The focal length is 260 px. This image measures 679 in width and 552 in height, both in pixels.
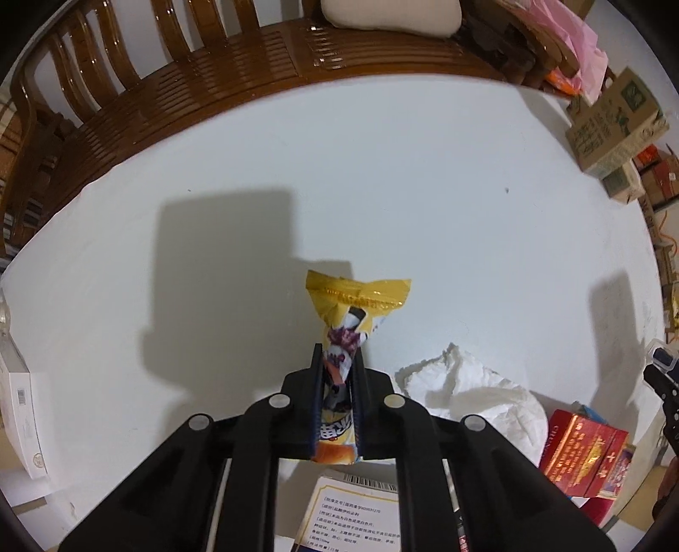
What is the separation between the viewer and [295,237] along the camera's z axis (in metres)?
0.147

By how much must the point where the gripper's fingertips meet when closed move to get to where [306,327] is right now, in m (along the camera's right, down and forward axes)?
(-0.016, -0.012, 0.008)

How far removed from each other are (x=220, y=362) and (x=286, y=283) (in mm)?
62

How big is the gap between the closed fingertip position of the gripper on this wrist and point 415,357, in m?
0.043

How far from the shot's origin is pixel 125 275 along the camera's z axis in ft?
0.478

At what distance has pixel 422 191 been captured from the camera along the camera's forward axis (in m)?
0.150

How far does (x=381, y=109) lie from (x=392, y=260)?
120mm

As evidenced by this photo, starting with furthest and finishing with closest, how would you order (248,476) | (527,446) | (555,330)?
(555,330)
(527,446)
(248,476)

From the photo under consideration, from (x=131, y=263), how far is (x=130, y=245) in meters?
0.015

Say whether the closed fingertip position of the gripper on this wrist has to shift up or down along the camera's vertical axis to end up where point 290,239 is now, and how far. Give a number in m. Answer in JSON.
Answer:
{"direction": "up", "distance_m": 0.062}

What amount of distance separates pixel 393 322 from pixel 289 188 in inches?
3.97

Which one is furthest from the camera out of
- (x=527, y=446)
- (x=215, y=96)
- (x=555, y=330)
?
(x=215, y=96)

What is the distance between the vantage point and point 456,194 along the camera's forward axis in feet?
0.491

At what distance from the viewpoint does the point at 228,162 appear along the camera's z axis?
15.7 centimetres

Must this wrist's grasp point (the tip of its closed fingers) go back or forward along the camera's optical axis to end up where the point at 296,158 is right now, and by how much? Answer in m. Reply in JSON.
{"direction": "forward", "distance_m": 0.025}

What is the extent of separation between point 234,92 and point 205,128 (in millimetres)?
39

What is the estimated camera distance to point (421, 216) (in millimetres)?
147

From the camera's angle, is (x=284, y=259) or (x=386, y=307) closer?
(x=386, y=307)

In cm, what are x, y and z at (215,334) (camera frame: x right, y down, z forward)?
(-7.1, 2.9, 13.9)

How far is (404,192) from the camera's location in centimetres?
15.0

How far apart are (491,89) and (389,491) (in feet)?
1.094

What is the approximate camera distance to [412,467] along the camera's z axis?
0.050 metres

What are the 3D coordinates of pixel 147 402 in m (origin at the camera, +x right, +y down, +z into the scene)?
(-0.131, 0.081, 0.132)

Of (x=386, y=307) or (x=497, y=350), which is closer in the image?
(x=386, y=307)

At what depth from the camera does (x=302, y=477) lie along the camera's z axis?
4.90 inches

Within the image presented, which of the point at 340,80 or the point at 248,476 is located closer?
the point at 248,476

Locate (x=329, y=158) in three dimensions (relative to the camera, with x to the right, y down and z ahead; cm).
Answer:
(-0.5, -8.3, 15.5)
